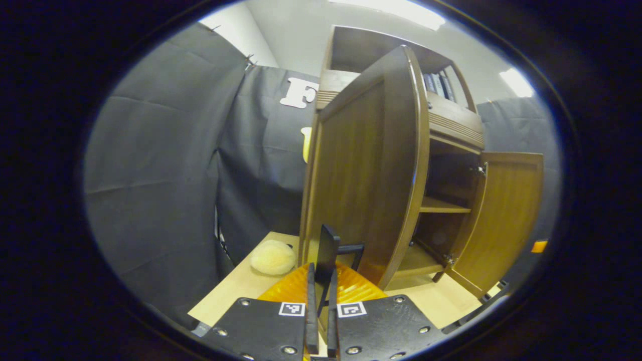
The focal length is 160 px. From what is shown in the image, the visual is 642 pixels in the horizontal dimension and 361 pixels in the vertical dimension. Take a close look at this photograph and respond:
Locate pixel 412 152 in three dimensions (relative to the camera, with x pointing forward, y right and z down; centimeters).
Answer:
(10.7, 7.0, -2.6)

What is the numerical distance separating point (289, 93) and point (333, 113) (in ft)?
2.93

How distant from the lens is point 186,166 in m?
0.55

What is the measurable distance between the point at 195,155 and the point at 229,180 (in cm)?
27.8

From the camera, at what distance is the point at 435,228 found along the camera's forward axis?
55.0 centimetres

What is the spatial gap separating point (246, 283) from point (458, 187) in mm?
859

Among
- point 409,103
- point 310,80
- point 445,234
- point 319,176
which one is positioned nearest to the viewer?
point 409,103

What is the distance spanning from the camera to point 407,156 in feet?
0.37

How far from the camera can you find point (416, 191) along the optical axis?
0.355ft

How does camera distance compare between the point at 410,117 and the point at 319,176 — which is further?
the point at 319,176

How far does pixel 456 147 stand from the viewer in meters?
0.36

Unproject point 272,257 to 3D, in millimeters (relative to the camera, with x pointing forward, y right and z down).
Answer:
(482, -168, 299)

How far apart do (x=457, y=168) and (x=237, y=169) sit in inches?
42.22

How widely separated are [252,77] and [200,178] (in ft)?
2.91

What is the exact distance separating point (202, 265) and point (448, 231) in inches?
46.22

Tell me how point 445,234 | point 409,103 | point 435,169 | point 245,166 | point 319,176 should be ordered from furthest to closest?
point 245,166 > point 435,169 > point 445,234 > point 319,176 > point 409,103

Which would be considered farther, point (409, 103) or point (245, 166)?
point (245, 166)

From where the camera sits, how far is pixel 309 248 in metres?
0.36

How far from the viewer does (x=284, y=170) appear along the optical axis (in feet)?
2.87

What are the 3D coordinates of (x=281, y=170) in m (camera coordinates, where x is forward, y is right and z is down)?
(0.870, -0.220, -0.075)

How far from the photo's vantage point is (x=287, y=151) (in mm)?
878

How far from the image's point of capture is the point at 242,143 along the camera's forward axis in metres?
0.82

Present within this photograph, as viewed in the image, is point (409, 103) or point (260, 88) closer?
point (409, 103)
